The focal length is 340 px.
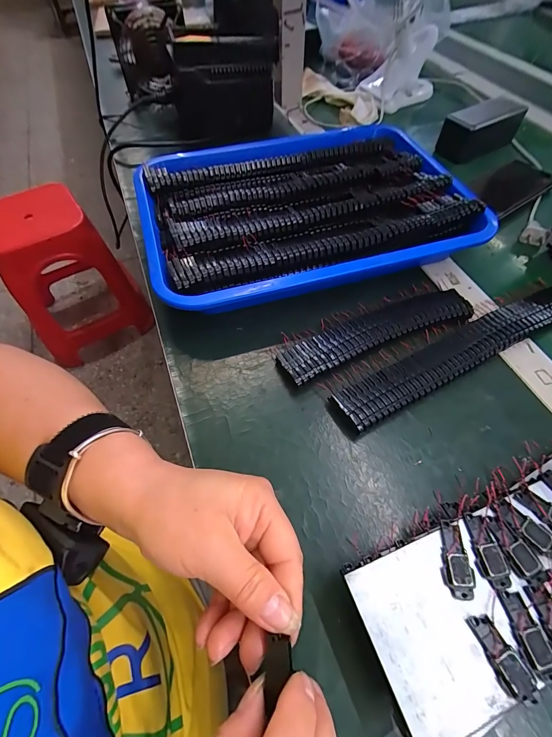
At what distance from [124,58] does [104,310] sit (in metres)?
0.904

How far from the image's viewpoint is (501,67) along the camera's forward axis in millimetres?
685

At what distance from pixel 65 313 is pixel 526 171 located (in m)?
1.547

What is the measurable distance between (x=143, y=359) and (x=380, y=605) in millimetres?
1199

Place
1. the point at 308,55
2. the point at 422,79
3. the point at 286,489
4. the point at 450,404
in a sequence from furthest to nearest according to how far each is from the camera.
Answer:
the point at 308,55 > the point at 422,79 > the point at 450,404 > the point at 286,489

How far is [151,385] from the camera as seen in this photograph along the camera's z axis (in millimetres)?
1210

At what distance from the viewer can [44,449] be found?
0.221m

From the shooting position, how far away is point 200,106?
0.535m

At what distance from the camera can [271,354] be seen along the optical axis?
0.322 metres

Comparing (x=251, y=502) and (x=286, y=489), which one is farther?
(x=286, y=489)

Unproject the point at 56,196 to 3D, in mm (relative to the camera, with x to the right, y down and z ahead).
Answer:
(-665, -521, 1037)

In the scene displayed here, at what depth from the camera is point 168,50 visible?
0.538 meters

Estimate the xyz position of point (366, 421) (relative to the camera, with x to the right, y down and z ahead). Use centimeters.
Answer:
(7.1, 4.2, 27.1)

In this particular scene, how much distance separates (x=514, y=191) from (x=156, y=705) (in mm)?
692

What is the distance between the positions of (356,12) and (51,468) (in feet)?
2.758

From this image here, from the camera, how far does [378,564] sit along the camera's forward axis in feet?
0.652

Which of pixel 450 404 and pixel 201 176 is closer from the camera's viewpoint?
pixel 450 404

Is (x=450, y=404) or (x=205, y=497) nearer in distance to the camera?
(x=205, y=497)

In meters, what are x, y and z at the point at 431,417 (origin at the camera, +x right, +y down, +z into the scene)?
(0.131, 0.042, 0.290)

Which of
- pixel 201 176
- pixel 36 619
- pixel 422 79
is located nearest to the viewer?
pixel 36 619

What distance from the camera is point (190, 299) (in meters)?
0.304

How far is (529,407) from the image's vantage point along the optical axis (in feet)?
0.973

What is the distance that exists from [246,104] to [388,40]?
31.3cm
